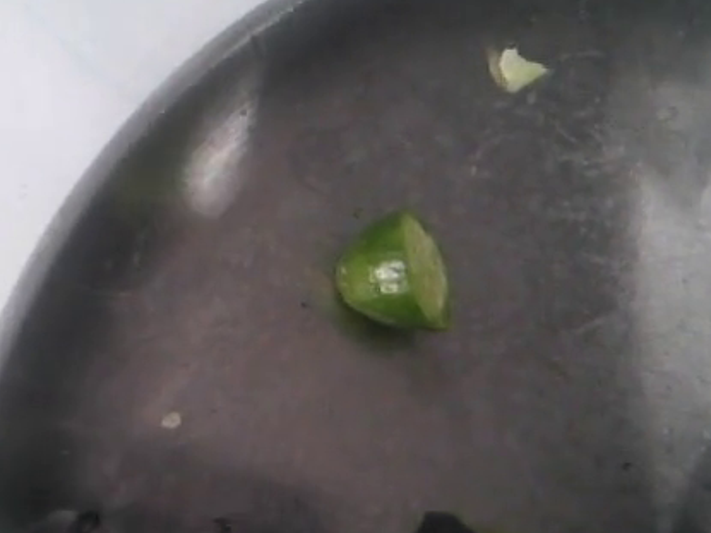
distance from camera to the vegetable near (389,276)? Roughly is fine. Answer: roughly 15 centimetres
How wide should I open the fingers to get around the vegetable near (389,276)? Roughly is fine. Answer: roughly 2 centimetres
